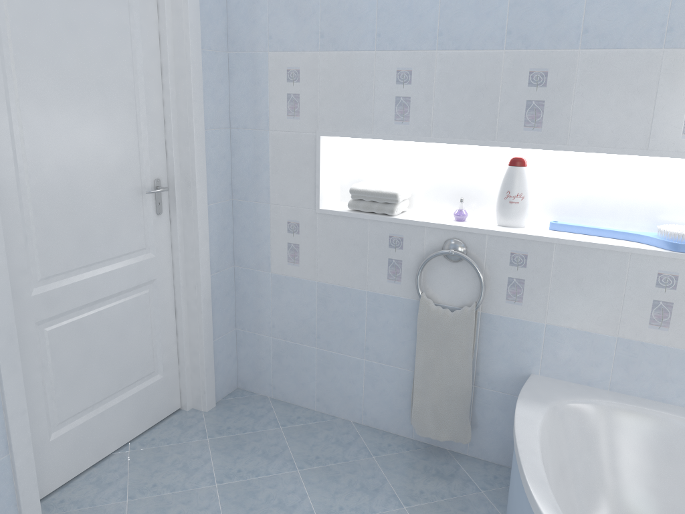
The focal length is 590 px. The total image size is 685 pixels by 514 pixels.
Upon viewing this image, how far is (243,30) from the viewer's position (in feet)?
8.51

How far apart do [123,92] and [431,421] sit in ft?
5.99

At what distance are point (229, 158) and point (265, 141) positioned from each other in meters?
0.22

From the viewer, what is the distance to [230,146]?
2.77 m

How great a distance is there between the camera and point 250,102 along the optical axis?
2.66 metres

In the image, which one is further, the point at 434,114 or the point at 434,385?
the point at 434,385

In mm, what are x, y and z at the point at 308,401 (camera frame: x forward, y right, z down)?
(2916, -169, 712)

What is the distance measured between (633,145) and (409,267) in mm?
952

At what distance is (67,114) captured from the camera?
210cm

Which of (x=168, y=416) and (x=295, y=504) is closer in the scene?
(x=295, y=504)

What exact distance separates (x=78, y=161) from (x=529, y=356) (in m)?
1.87

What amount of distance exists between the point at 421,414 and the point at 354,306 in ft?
1.80

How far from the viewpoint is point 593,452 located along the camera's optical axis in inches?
84.5

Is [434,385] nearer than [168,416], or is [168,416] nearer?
[434,385]

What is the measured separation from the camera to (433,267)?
2446 millimetres

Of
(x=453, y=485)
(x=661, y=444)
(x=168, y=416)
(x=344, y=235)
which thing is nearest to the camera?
(x=661, y=444)

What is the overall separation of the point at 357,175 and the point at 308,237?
1.20 ft

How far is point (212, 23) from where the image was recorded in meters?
2.54

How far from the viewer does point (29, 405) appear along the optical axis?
2.13 metres

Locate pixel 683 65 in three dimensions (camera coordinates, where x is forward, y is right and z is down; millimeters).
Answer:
(1890, 1086, -611)

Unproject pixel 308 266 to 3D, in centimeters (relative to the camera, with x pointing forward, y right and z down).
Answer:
(273, -16, 4)

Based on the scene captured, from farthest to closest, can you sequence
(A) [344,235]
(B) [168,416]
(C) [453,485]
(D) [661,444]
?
(B) [168,416] > (A) [344,235] > (C) [453,485] > (D) [661,444]

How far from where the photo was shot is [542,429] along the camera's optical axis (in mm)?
2004
